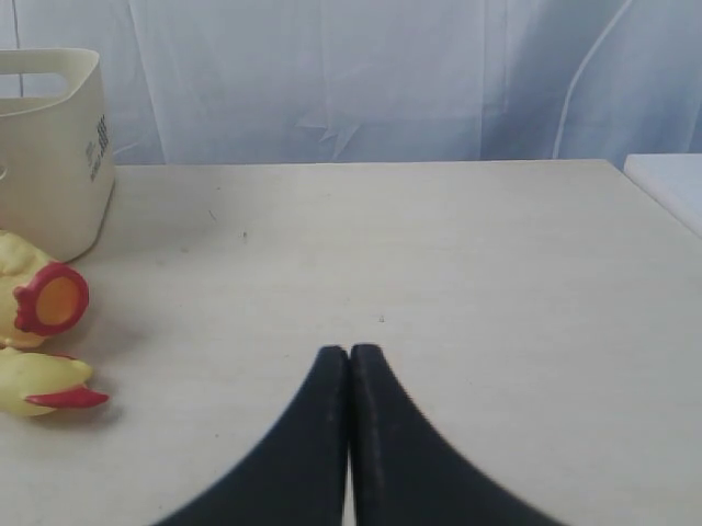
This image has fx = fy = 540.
- How far into the scene is pixel (603, 34), counting from the camera? Reply in plain English.
- Depth: 73.4 centimeters.
- Please compute the straight-line distance between pixel (665, 356) and pixel (622, 370). Reply in plain English.
- Just about 3.8 centimeters.
- What's the distance between pixel (40, 139) and pixel (165, 454)? Reply in plain English.
- 28.0 centimeters
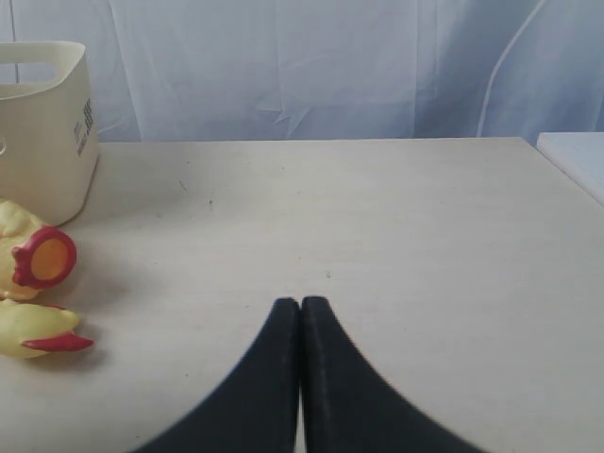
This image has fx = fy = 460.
- How far into the scene is pixel (126, 338), counting from the camera? Reply in plain English.
- Depth: 35.7 centimeters.
- Please compute the straight-line distance between pixel (208, 371) and pixel (401, 279). Reply in plain English.
- Just about 18.4 centimeters.
- What's the distance between pixel (388, 421) and pixel (126, 338)? Reply in plain English.
- 33.3 centimeters
